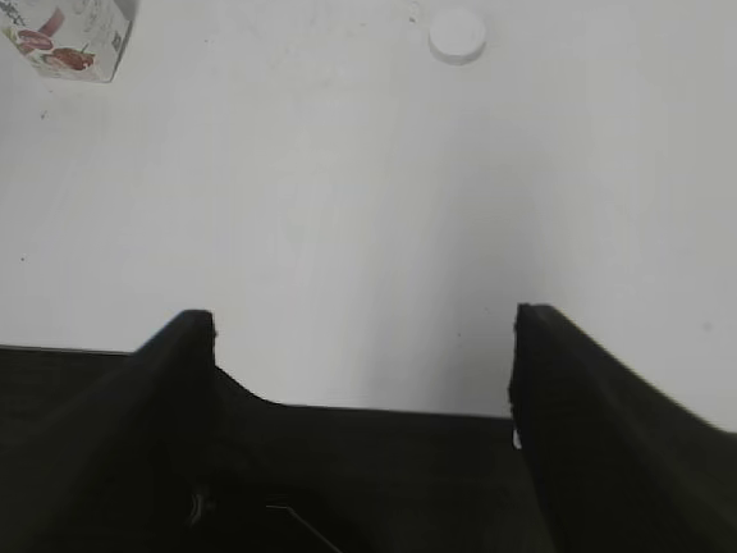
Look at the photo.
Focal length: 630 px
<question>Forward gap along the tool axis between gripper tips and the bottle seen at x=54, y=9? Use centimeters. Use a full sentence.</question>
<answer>Along the tool axis, the bottle seen at x=54, y=9 sits beyond the tool tip by 31.3 cm.</answer>
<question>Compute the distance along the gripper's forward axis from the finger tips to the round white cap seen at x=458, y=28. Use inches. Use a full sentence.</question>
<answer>The forward distance from the fingertips along the tool axis to the round white cap seen at x=458, y=28 is 14.3 in.</answer>
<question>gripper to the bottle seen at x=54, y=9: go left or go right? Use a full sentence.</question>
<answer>The bottle seen at x=54, y=9 lies to the gripper's left.</answer>
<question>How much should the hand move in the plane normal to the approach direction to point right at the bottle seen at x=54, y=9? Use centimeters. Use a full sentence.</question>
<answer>Aligning the claw with the bottle seen at x=54, y=9 in the gripper's frame takes 18.5 cm to the left and 3.1 cm up.</answer>
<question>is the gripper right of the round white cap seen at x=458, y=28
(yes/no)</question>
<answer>No</answer>
